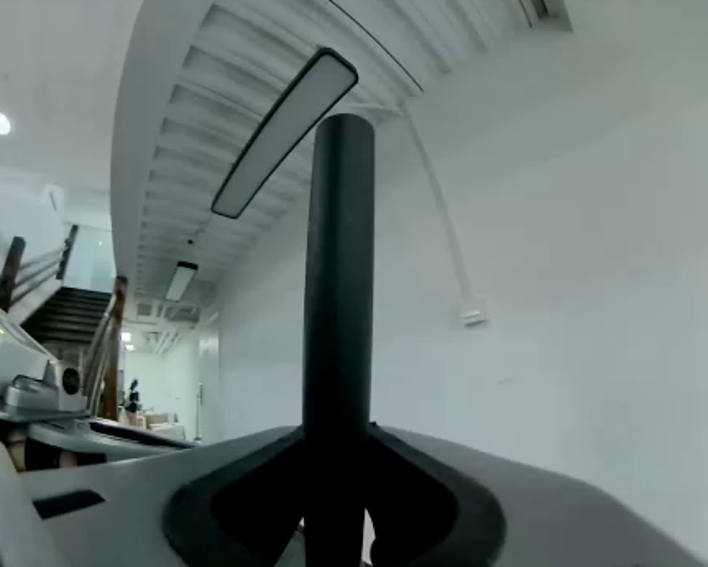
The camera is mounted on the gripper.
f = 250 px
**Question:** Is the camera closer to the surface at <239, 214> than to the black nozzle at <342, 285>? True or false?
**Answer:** false

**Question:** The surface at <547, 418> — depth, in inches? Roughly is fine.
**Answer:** 25 in

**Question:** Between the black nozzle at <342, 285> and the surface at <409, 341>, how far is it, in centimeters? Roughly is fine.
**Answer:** 102 cm

